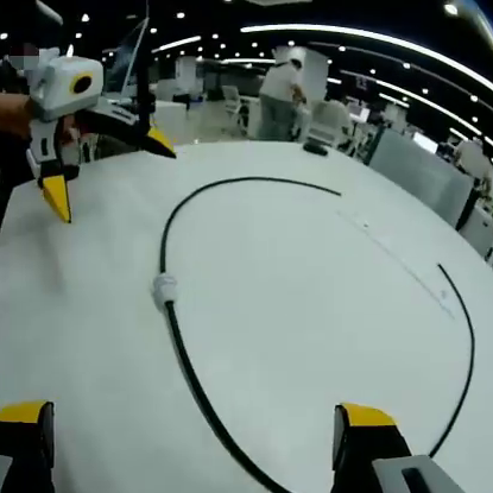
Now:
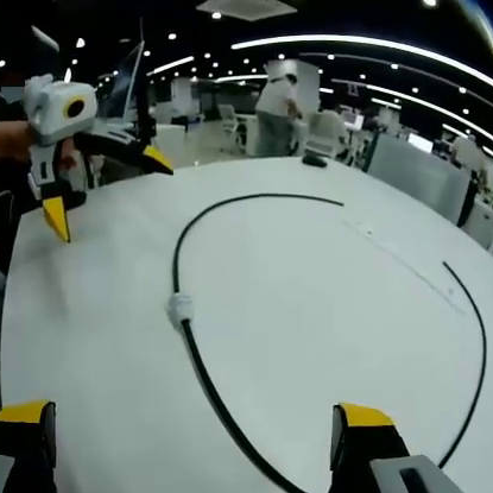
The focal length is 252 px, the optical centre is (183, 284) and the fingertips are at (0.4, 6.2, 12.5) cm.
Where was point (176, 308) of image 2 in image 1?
[161, 288]
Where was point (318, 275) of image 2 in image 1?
[313, 262]
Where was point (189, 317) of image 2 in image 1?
[173, 299]
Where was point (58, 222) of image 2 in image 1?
[60, 203]
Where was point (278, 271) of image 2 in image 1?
[271, 255]
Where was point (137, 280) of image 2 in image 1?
[126, 259]
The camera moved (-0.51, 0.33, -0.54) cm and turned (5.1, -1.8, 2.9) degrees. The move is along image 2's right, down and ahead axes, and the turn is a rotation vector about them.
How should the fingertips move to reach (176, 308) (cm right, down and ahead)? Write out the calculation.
Same point in image 1: (161, 288)
Lens distortion: small
With the camera's turn undone = (161, 288) rotated by (-5.1, 1.8, -2.9) degrees = (170, 311)
Disparity in x = 170 - 176 = -6 px, too small to triangulate
Depth by eye ≈ 24.3 cm
Right of the camera = (x - centre x) * depth / focal length = (176 - 183) * 24.3 / 252 = -0.7 cm
Down from the camera = (y - centre y) * depth / focal length = (308 - 284) * 24.3 / 252 = 2.3 cm
From the fingertips = (right, down, depth) - fingertips = (-0.7, 2.3, 24.3) - (0.4, 6.2, 12.5) = (-1.1, -3.9, 11.8) cm
Between the fingers? no
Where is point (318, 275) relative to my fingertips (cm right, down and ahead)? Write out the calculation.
Same point in image 1: (313, 262)
Lens distortion: too large to triangulate
Depth by eye ≈ 28.9 cm
Right of the camera ≈ 17.3 cm
Down from the camera ≈ -1.2 cm
From the fingertips = (right, down, depth) - fingertips = (17.3, -1.2, 28.9) - (0.4, 6.2, 12.5) = (16.9, -7.4, 16.4) cm
Between the fingers? no
